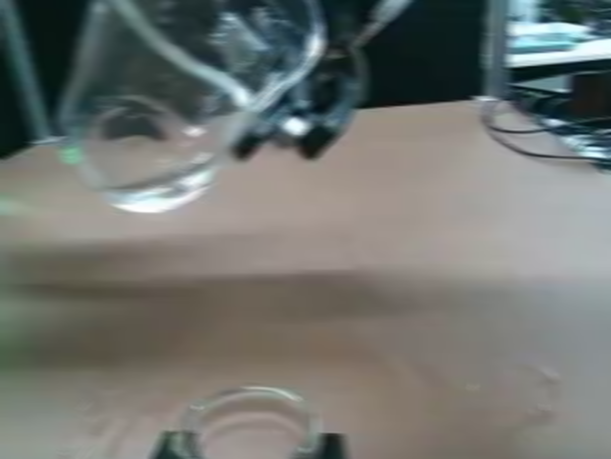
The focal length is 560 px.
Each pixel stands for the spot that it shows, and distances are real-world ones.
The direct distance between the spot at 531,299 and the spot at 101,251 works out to fifty-two centimetres.
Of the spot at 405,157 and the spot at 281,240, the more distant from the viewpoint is the spot at 405,157.
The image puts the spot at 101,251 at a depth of seventy-two centimetres.
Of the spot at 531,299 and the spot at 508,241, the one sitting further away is the spot at 508,241.
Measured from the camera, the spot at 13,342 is fifty-two centimetres away.
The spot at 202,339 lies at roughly fifty centimetres from the camera.
